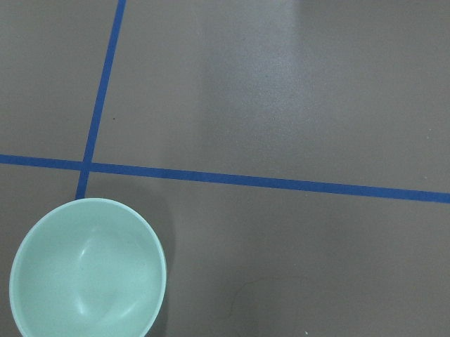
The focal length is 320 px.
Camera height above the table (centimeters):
33
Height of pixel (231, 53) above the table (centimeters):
0
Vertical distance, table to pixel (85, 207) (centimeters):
5
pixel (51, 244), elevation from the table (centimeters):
4
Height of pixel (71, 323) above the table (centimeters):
2
